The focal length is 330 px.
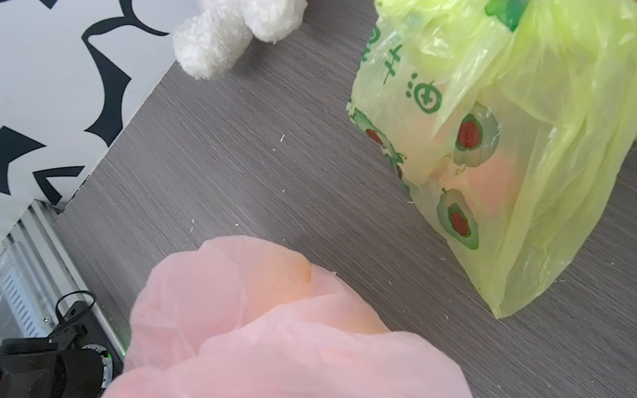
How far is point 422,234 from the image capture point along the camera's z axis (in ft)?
1.132

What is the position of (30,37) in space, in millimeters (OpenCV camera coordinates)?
(-381, -197, 442)

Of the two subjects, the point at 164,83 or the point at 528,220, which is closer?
the point at 528,220

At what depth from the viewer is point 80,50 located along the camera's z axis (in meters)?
0.491

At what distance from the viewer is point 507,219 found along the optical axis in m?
0.240

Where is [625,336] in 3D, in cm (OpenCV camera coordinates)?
(25.4, 10.7, 27.1)

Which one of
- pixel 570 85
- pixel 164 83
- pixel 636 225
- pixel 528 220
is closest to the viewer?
pixel 570 85

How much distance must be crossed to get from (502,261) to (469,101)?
0.447 ft

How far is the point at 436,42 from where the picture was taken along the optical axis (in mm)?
181

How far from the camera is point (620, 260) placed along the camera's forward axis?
289 mm

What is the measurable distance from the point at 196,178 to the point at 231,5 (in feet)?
0.667

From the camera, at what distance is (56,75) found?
1.583 feet

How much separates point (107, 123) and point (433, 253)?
56.3 centimetres

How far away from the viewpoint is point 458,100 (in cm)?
18.0

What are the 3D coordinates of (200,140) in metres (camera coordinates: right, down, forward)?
(-0.170, -0.075, 0.472)

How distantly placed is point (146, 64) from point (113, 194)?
0.218m

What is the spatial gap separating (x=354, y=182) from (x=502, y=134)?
0.188 meters

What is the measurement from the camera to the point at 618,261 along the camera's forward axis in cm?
28.9

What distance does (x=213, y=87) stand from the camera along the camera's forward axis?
49.0 cm

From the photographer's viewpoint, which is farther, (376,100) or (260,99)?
(260,99)

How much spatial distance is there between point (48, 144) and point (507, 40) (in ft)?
2.061

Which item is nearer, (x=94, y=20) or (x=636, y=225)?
(x=636, y=225)

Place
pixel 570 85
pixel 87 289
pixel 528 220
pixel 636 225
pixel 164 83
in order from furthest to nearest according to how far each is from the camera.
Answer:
pixel 164 83, pixel 87 289, pixel 636 225, pixel 528 220, pixel 570 85
